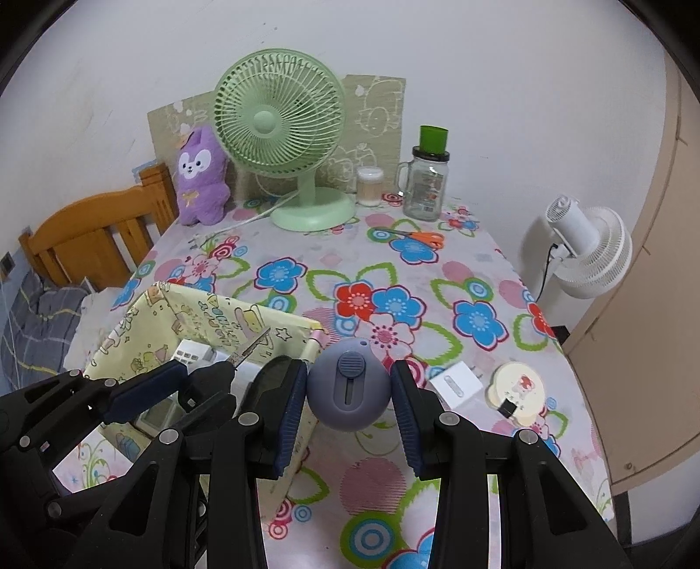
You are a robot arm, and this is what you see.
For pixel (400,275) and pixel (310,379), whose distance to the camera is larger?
pixel (400,275)
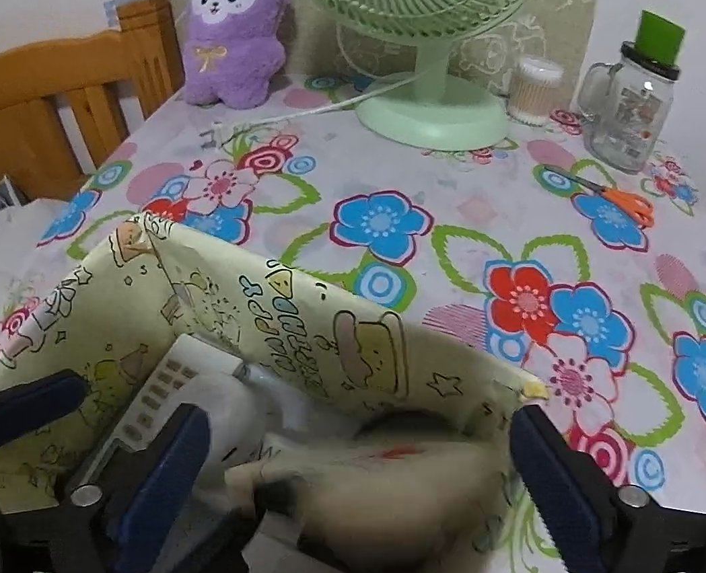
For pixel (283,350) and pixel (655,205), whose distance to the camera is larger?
pixel (655,205)
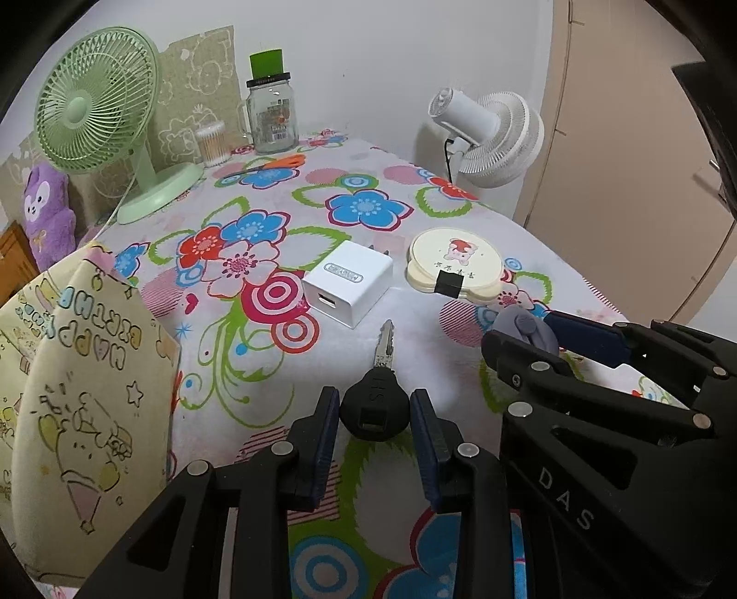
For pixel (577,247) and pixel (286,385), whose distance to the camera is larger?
pixel (577,247)
